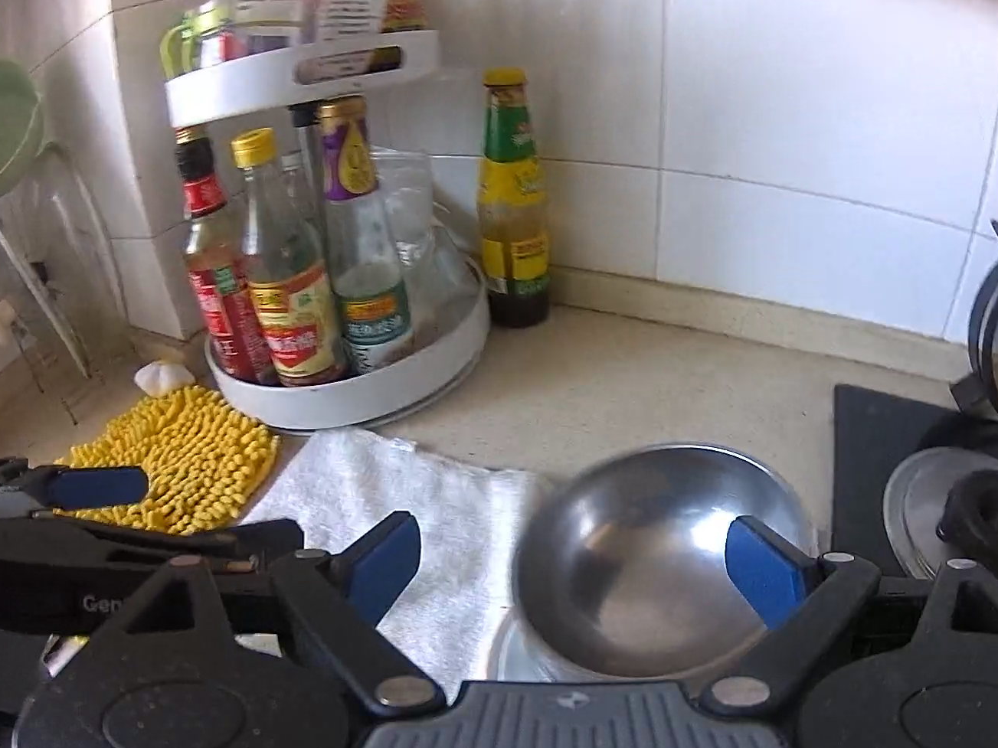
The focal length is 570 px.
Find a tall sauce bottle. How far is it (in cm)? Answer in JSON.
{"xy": [510, 174], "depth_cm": 50.4}
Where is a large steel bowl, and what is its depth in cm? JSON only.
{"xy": [620, 586], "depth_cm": 22.3}
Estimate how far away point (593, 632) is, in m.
0.201
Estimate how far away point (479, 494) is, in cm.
40.5
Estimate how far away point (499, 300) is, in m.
0.583
